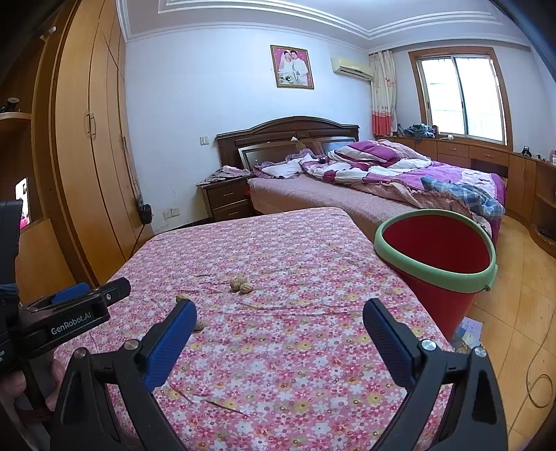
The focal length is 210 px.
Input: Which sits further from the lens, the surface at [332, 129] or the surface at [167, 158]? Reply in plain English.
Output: Looks like the surface at [332, 129].
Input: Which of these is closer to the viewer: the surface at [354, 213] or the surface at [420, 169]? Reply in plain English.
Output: Looks like the surface at [354, 213].
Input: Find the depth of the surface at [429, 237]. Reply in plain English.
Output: 1.3 feet from the camera.
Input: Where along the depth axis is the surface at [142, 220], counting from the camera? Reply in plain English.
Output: That's 5.0 feet.
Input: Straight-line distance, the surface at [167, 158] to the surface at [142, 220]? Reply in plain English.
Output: Close to 2.4 feet.
